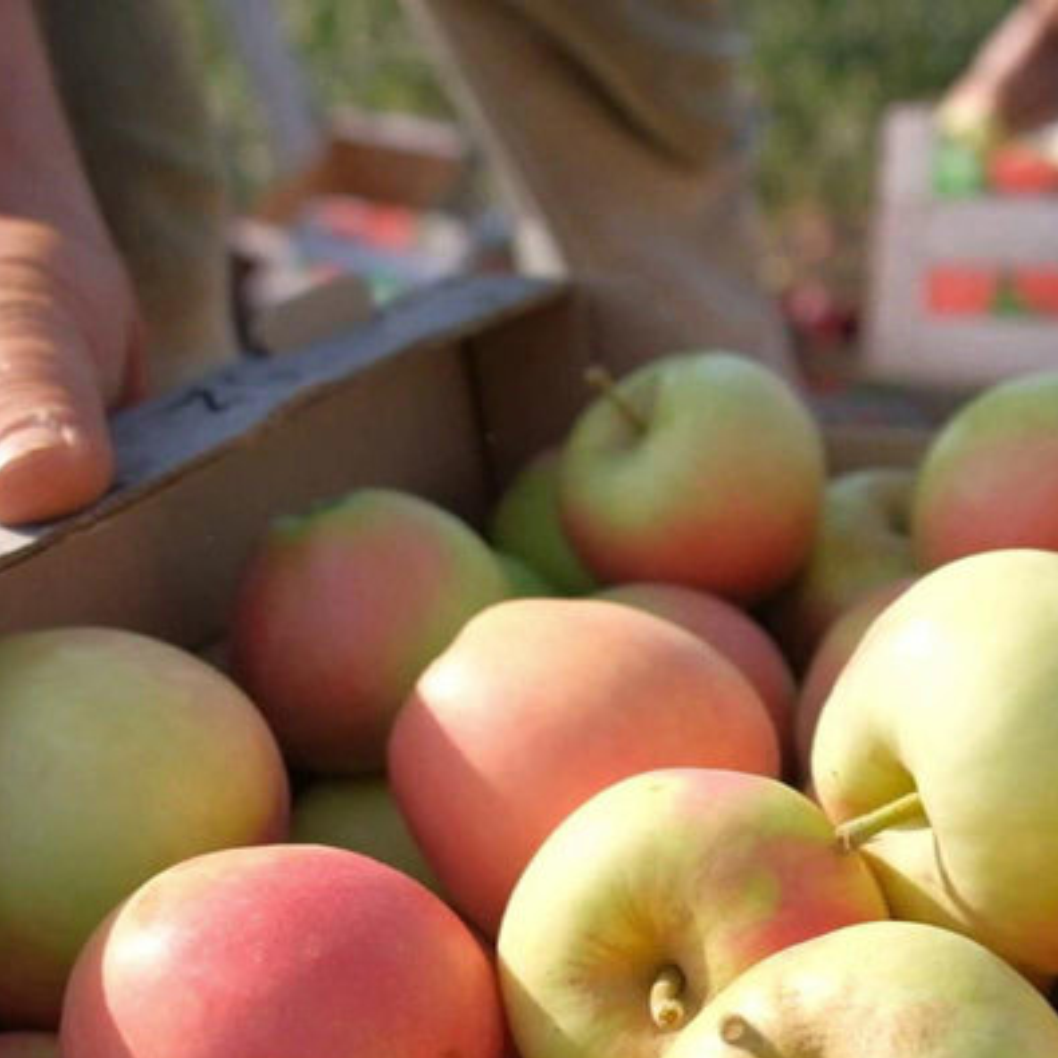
Operator: What's the camera depth reading for the red apple @ [279, 1016]?
Robot: 18.0 inches.
